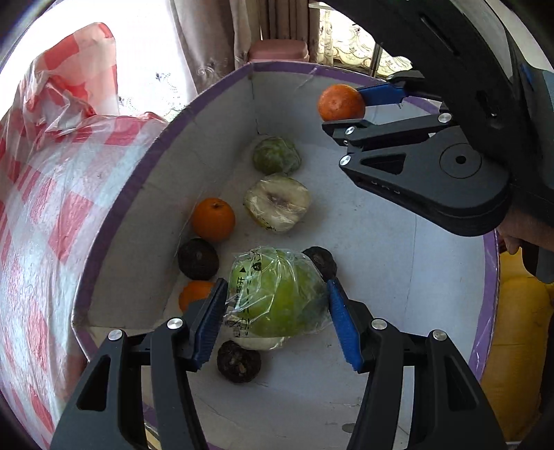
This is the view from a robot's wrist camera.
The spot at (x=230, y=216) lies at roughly 7.9 inches from the camera.
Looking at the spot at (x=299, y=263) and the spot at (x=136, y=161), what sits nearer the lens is the spot at (x=299, y=263).
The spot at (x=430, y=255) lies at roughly 8.0 inches from the camera.
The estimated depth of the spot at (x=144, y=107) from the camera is 28.2 inches.
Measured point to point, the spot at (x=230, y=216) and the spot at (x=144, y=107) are 37.2 inches apart.
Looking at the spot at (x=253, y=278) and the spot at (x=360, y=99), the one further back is the spot at (x=360, y=99).
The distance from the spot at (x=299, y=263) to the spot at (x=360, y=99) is 5.1 inches.
